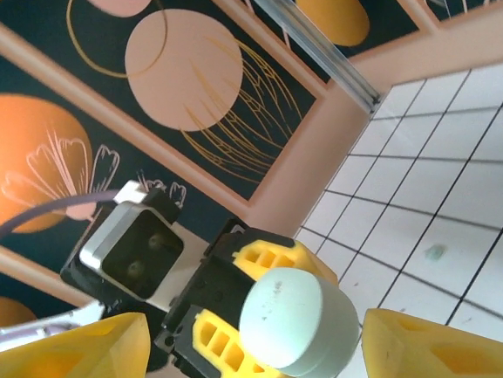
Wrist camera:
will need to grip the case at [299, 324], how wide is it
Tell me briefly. Around 0.037 m across.
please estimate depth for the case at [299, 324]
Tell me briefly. Close to 0.126 m.
